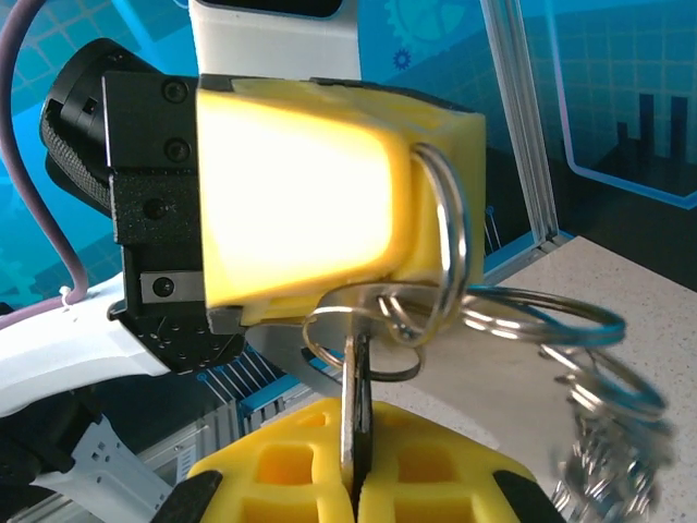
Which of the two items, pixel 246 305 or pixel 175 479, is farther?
pixel 175 479

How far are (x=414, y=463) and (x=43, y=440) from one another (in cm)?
40.2

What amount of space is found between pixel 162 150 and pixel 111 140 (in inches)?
0.49

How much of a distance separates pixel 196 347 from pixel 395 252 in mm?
209

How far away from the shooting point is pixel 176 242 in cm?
12.1

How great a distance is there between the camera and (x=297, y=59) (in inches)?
4.89

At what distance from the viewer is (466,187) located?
66 mm

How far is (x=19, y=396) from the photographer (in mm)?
298

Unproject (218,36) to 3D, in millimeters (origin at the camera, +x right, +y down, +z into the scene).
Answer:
(-36, -63, 117)

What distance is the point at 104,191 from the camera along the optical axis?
185 millimetres

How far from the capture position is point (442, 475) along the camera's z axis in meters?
0.070

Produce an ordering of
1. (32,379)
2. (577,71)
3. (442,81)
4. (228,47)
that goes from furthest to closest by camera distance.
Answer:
1. (442,81)
2. (577,71)
3. (32,379)
4. (228,47)

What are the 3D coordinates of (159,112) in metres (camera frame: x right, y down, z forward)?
(-0.050, -0.040, 0.111)

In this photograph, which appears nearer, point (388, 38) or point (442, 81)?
point (388, 38)

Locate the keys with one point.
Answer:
[355,398]

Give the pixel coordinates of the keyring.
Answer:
(594,425)

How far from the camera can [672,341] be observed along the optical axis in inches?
22.98

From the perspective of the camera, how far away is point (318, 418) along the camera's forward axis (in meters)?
0.082

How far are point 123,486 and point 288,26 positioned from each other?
0.474m
